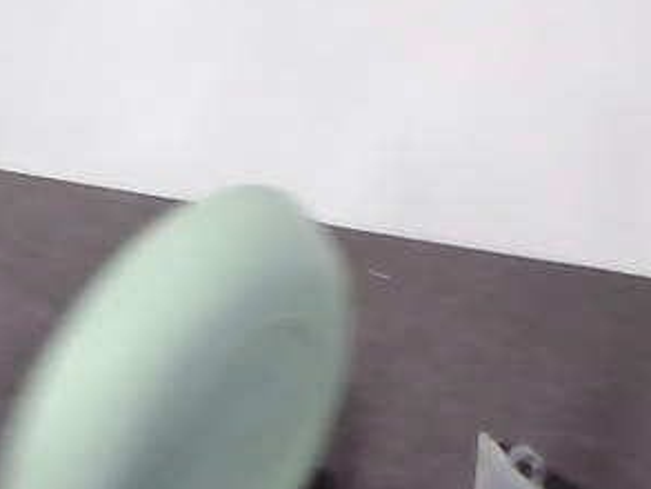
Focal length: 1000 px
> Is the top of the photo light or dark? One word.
Light
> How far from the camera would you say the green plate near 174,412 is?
about 35.6cm
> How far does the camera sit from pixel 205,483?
about 39.2cm
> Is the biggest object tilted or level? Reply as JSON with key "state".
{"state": "tilted"}
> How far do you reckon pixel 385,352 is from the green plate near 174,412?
about 51.9cm
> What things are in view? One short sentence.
There is a blurry pale green rounded object, a dark surface, a plain white background and a small grey part at the bottom right.
